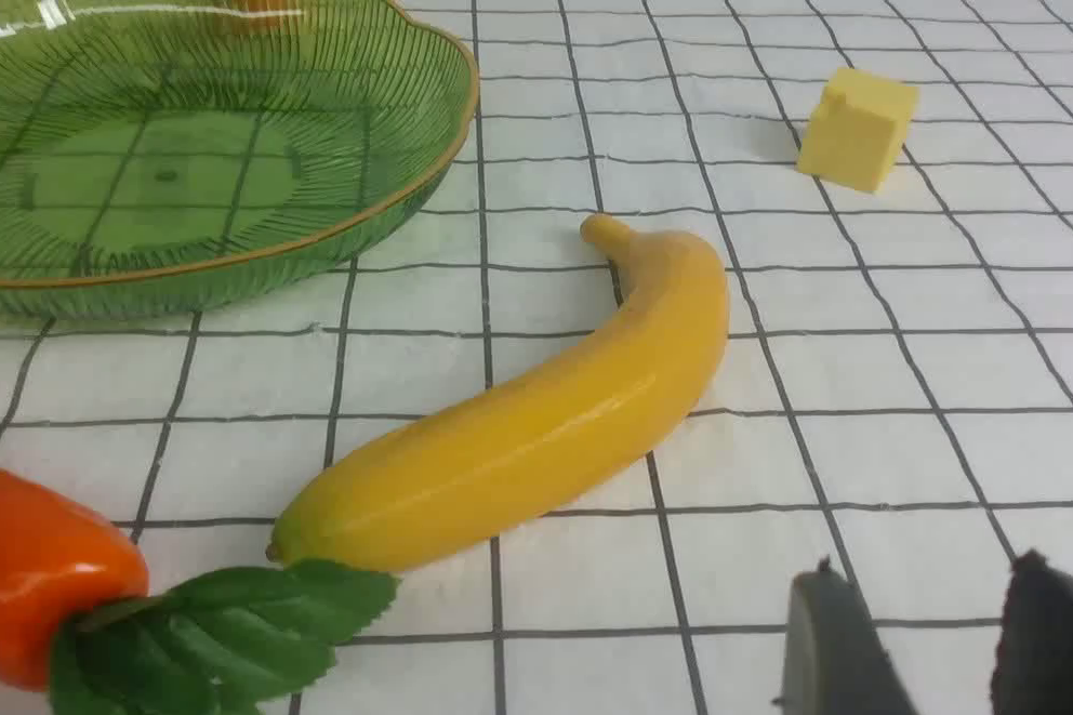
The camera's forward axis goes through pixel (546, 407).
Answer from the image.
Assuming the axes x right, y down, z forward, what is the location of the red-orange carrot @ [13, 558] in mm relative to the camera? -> (-115, 33, 214)
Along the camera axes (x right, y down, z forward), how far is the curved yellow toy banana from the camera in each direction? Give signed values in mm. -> (-13, 14, 251)
